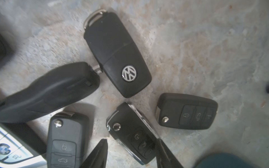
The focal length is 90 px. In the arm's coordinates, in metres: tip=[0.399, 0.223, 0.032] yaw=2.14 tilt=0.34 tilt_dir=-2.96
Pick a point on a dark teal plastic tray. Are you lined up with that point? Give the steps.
Dark teal plastic tray: pixel (227, 161)
Spot straight below the gripper: (130, 142)
Error right in the picture ≈ 0.119 m
Error up in the picture ≈ -0.033 m
Picture right, in the arm's axes = (cos(yaw), sin(yaw)) = (cos(2.14), sin(2.14)) = (-0.539, 0.842)
Picture up, in the arm's axes = (-sin(yaw), cos(yaw)) = (-0.842, -0.539)
Move = error right × picture right + error up × picture up = 0.119 × (-0.539, 0.842) + (-0.033) × (-0.842, -0.539) = (-0.036, 0.118) m
New position = tip + move = (0.399, 0.223) + (-0.036, 0.118) = (0.363, 0.341) m
Distance to move = √((-0.036)² + 0.118²) = 0.123 m
Lined up (within 0.02 m)? 0.123 ≥ 0.02, so no
